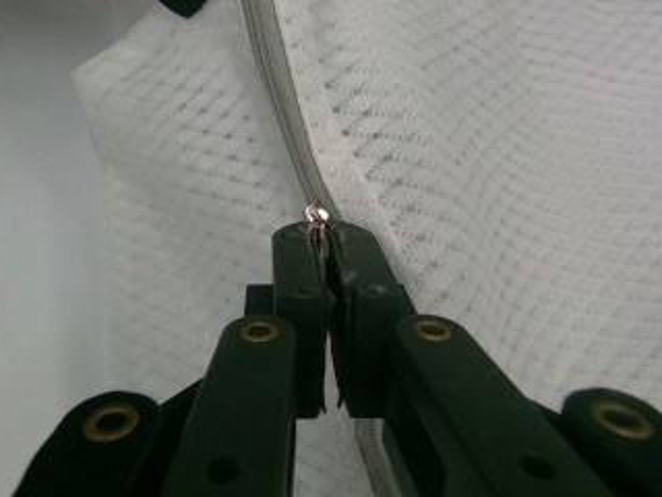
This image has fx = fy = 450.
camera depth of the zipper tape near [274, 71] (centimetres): 11.6
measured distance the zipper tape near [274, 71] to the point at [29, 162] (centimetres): 12.3
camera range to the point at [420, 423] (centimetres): 6.7
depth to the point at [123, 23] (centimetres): 20.5
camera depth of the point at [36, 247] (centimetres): 15.8
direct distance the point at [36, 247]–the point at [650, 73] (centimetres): 23.8
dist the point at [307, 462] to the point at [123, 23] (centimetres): 20.9
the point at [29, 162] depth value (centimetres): 17.4
